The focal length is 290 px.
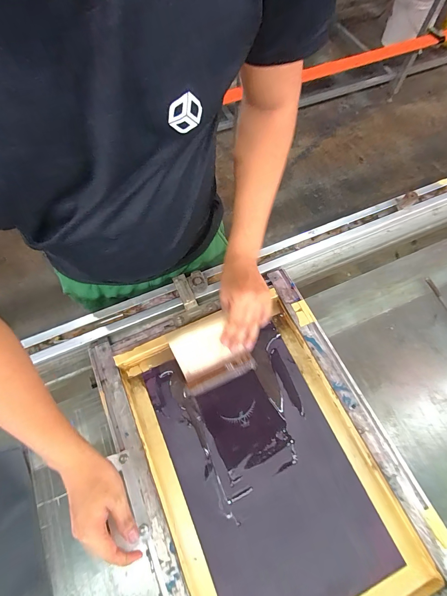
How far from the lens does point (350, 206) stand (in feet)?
5.407

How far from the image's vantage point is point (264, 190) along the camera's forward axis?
43.9 cm

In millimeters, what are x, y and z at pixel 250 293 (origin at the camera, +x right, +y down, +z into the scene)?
(40, -7, 446)

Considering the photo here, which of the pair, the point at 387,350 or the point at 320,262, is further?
the point at 320,262

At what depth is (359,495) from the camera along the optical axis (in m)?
0.451

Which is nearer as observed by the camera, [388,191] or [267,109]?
[267,109]

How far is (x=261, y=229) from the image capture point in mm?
466

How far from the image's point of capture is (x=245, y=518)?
444 mm

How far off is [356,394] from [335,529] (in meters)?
0.197

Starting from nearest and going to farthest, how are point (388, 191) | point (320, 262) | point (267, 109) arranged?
point (267, 109), point (320, 262), point (388, 191)

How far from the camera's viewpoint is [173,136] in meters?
0.252

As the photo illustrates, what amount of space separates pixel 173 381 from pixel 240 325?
0.168 meters

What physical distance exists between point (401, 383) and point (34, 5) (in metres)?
0.628

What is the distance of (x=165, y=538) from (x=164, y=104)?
0.519 m

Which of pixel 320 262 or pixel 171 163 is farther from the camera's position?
pixel 320 262

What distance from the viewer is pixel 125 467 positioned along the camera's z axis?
17.33 inches

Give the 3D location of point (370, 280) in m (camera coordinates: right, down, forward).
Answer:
(0.304, -0.035, 0.610)

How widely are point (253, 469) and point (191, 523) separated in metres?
0.117

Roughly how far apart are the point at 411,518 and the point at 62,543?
1.653ft

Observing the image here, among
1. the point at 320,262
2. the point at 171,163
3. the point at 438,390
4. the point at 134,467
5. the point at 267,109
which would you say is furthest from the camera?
the point at 320,262

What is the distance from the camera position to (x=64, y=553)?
1.394 feet

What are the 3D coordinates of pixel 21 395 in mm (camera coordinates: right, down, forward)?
(-235, 114, 342)

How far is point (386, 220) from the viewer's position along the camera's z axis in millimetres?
626
